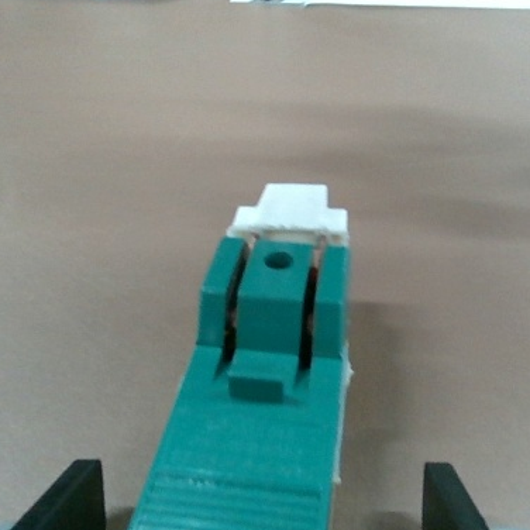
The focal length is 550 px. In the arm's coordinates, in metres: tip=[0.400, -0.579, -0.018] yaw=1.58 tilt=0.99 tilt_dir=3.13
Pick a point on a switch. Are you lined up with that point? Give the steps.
Switch: pixel (265, 422)
Spot straight below the gripper: (263, 493)
Error right in the image ≈ 0.002 m
Error up in the image ≈ -0.003 m
Image right, in the arm's axes = (cos(yaw), sin(yaw)) = (cos(1.58), sin(1.58)) = (-0.009, 1.000)
Image up, in the arm's axes = (-sin(yaw), cos(yaw)) = (-1.000, -0.009)
Move = error right · image right + error up · image up = 0.002 · (-0.009, 1.000) + (-0.003) · (-1.000, -0.009) = (0.003, 0.002) m
Target = tip + move = (0.400, -0.579) + (0.003, 0.002) = (0.403, -0.577) m
Distance to move = √(0.003² + 0.002²) = 0.004 m
Lined up (within 0.02 m)? 0.004 < 0.02, so yes
